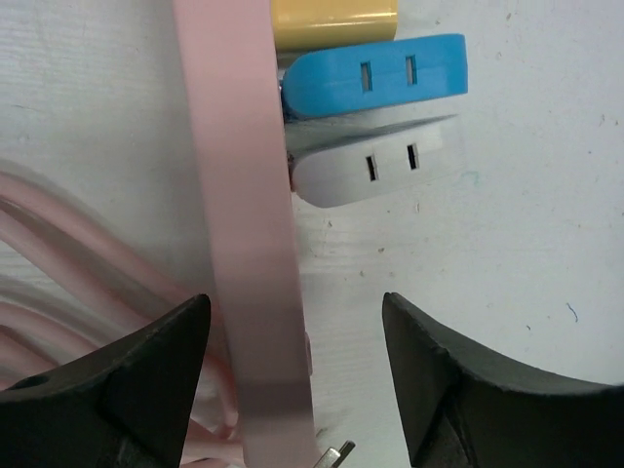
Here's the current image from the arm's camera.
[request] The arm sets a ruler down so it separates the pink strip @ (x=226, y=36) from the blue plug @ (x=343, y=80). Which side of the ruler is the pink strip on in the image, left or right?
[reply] left
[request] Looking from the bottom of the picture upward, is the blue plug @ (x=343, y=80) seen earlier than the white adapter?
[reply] no
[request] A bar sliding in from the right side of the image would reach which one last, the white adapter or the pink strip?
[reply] the pink strip
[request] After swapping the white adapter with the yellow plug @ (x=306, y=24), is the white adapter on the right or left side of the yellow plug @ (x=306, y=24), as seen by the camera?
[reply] left
